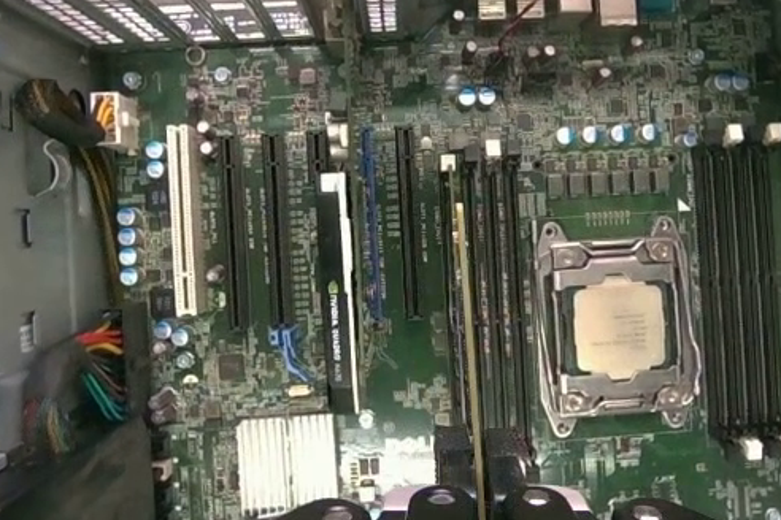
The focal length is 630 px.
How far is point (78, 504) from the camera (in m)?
0.210
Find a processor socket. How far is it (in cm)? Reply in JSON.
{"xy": [615, 324], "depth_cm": 29.6}
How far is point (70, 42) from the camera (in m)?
0.267
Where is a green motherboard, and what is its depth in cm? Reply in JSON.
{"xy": [596, 114], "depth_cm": 30.5}
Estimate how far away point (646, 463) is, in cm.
30.3
